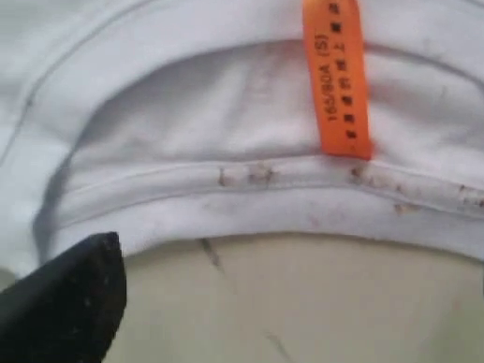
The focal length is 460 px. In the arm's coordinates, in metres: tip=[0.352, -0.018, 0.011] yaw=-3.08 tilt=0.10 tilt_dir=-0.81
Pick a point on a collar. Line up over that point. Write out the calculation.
Collar: at (281, 188)
Spot straight below the gripper: (308, 218)
Offset right in the picture ≈ -0.008 m
Offset up in the picture ≈ 0.011 m
Picture right, in the arm's axes = (cos(yaw), sin(yaw)) = (cos(-3.08), sin(-3.08)) = (-0.998, -0.062)
Picture up, in the arm's axes = (-sin(yaw), cos(yaw)) = (0.062, -0.998)
Move = offset right × picture right + offset up × picture up = -0.008 × (-0.998, -0.062) + 0.011 × (0.062, -0.998) = (0.009, -0.010) m
Goal = tip + move = (0.352, -0.018) + (0.009, -0.010) = (0.361, -0.028) m
Length of the move = √(0.009² + (-0.010)²) = 0.013 m
Lined up already (within 0.02 m)? 0.013 < 0.02, so yes
